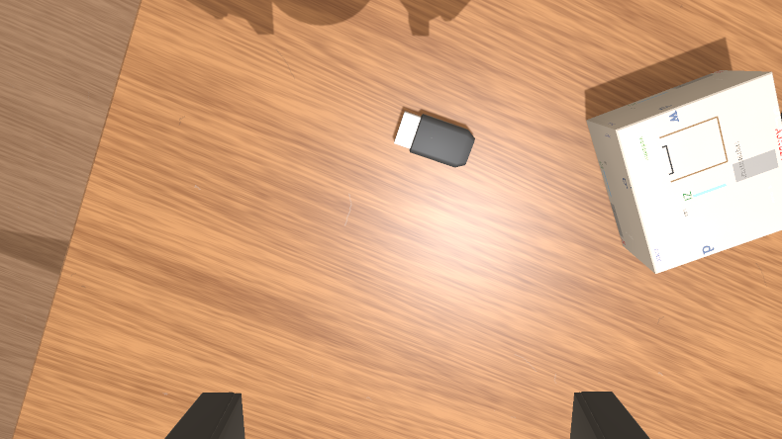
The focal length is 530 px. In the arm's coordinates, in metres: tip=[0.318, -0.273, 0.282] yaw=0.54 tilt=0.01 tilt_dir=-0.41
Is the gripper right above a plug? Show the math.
Plug: pixel (435, 139)
Spot straight below the gripper: (407, 178)
Offset right in the picture ≈ 0.018 m
Offset up in the picture ≈ 0.028 m
Picture right, in the arm's axes = (cos(yaw), sin(yaw)) = (cos(0.54), sin(0.54)) = (0.858, 0.514)
Picture up, in the arm's axes = (-sin(yaw), cos(yaw)) = (-0.514, 0.858)
Move = offset right × picture right + offset up × picture up = 0.018 × (0.858, 0.514) + 0.028 × (-0.514, 0.858) = (0.001, 0.033) m
Goal = tip + move = (0.318, -0.273) + (0.001, 0.033) = (0.319, -0.240) m
Length of the move = √(0.001² + 0.033²) = 0.033 m
Lined up (within 0.02 m)? 0.033 ≥ 0.02, so no
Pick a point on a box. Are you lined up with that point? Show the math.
Box: pixel (697, 168)
Spot straight below the gripper: (407, 178)
Offset right in the picture ≈ 0.170 m
Offset up in the picture ≈ 0.018 m
Picture right, in the arm's axes = (cos(yaw), sin(yaw)) = (cos(0.54), sin(0.54)) = (0.858, 0.514)
Picture up, in the arm's axes = (-sin(yaw), cos(yaw)) = (-0.514, 0.858)
Move = offset right × picture right + offset up × picture up = 0.170 × (0.858, 0.514) + 0.018 × (-0.514, 0.858) = (0.137, 0.103) m
Goal = tip + move = (0.318, -0.273) + (0.137, 0.103) = (0.455, -0.170) m
Length of the move = √(0.137² + 0.103²) = 0.171 m
Lined up (within 0.02 m)? 0.171 ≥ 0.02, so no
